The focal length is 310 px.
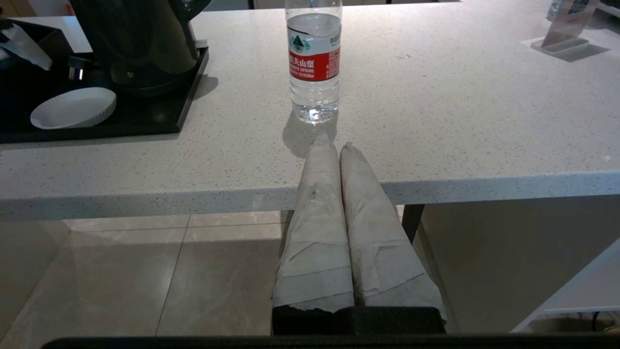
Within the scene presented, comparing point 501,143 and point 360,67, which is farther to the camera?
point 360,67

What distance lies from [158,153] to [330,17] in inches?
9.20

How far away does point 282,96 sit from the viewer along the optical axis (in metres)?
0.427

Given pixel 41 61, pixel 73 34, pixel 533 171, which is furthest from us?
pixel 73 34

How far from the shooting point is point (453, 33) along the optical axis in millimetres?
559

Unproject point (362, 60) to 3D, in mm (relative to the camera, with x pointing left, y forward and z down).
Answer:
(-81, 495, -183)

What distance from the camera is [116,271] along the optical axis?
4.036 ft

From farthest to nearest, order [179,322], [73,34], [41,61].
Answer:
1. [179,322]
2. [73,34]
3. [41,61]

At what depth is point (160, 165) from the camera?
332 mm

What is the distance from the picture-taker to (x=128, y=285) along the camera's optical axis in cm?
119.3

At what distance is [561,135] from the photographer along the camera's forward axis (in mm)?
348

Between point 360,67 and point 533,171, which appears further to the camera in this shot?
point 360,67

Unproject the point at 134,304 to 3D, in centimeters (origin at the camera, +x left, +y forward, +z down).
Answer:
(64.8, 114.2, 47.0)

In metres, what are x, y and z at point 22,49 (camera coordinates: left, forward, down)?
(0.378, 0.408, -0.167)

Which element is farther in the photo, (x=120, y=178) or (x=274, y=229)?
(x=274, y=229)

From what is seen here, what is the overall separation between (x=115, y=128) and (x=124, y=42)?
12.3cm

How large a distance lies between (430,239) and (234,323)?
80.8 cm

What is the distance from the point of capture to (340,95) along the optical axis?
42.3 cm

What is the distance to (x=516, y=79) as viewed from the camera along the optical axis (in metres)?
0.444

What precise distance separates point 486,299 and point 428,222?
40.4 cm

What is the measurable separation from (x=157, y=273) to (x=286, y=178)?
1.139 metres

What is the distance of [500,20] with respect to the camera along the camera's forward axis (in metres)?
0.600

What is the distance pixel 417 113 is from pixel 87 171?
37.8 centimetres
